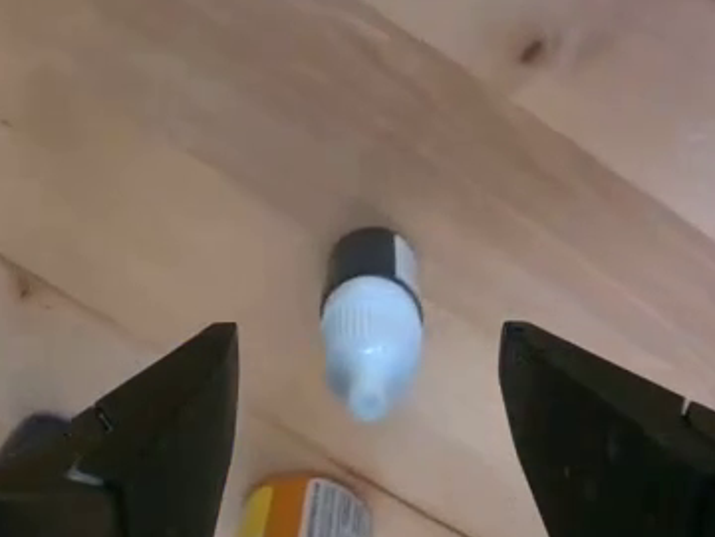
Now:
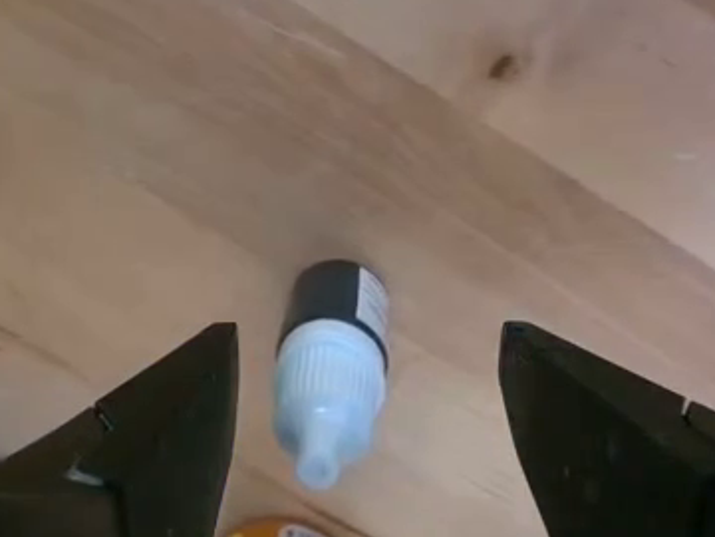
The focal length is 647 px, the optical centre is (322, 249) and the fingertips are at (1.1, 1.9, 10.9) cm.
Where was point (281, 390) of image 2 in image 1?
[329, 339]
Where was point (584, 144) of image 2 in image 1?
[605, 124]
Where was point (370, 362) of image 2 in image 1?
[410, 315]
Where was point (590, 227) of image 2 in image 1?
[608, 200]
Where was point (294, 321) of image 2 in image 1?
[339, 279]
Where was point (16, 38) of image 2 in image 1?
[86, 14]
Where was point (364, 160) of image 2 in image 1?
[402, 133]
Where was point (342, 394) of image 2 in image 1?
[388, 339]
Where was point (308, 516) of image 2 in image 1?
[333, 471]
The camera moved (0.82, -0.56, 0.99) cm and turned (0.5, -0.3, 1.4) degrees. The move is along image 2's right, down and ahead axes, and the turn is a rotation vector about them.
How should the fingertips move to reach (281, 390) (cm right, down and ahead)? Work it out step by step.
Same point in image 1: (329, 339)
Lens distortion: small
Without the rotation = (329, 339) rotated by (-0.5, 0.3, -1.4) degrees = (335, 345)
Shift in x = 335 − 281 = 54 px
Pixels from centre = 335 − 322 = 13 px
Depth = (focal length × move right − pixels from centre × move ahead) / shift = (647 × 0.82 − 13 × 0.99) / 54 = (530.54 − 12.87) / 54 = 517.67 / 54 = 9.6 cm
Right of the camera = (x − centre x) × depth / focal length = (281 − 322) × 9.6 / 647 = -0.6 cm
Down from the camera = (y − centre y) × depth / focal length = (390 − 249) × 9.6 / 647 = 2.1 cm
From the fingertips = (right, down, depth) − fingertips = (-0.6, 2.1, 9.6) − (1.1, 1.9, 10.9) = (-1.7, 0.2, -1.3) cm
Would closing now pinch that exact spot? yes
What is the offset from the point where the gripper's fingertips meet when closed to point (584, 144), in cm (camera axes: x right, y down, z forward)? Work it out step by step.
Same point in image 1: (605, 124)
Lens distortion: small
Without the rotation = (605, 124) rotated by (-0.5, 0.3, -1.4) degrees = (605, 123)
Shift in x = 605 − 584 = 21 px
Pixels from centre = 605 − 322 = 283 px
Depth = (focal length × move right − pixels from centre × move ahead) / shift = (647 × 0.82 − 283 × 0.99) / 21 = (530.54 − 280.17) / 21 = 250.37 / 21 = 11.9 cm
Right of the camera = (x − centre x) × depth / focal length = (584 − 322) × 11.9 / 647 = 4.8 cm
Down from the camera = (y − centre y) × depth / focal length = (144 − 249) × 11.9 / 647 = -1.9 cm
From the fingertips = (right, down, depth) − fingertips = (4.8, -1.9, 11.9) − (1.1, 1.9, 10.9) = (3.7, -3.8, 1.0) cm
Would closing now pinch that exact spot? no
